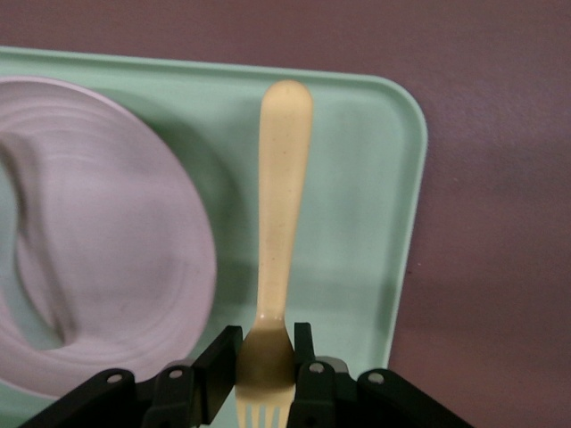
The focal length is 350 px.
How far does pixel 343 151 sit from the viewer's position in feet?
0.640

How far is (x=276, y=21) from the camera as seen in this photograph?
0.609ft

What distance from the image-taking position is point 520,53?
18.0 centimetres

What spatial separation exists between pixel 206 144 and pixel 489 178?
0.163 metres

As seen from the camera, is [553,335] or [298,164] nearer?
[298,164]

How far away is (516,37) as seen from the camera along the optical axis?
0.585 feet

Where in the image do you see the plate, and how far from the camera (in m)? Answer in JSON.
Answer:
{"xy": [116, 250], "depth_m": 0.217}

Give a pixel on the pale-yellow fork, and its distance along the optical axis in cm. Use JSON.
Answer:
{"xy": [284, 223], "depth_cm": 13.2}

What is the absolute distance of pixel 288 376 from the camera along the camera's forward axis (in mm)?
134

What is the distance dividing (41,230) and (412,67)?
0.243 m

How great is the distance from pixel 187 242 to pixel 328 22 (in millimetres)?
149

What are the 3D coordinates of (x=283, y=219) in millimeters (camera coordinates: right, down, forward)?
(-2, 2, 132)

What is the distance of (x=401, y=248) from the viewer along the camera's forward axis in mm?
201

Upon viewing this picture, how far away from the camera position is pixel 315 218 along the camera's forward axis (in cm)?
20.5

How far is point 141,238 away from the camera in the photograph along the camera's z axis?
0.704 ft

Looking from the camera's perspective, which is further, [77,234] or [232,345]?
[77,234]

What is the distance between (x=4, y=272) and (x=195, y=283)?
0.126 m

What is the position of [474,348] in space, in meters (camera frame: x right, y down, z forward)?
(0.119, 0.085, 0.218)

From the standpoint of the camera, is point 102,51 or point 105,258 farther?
point 105,258
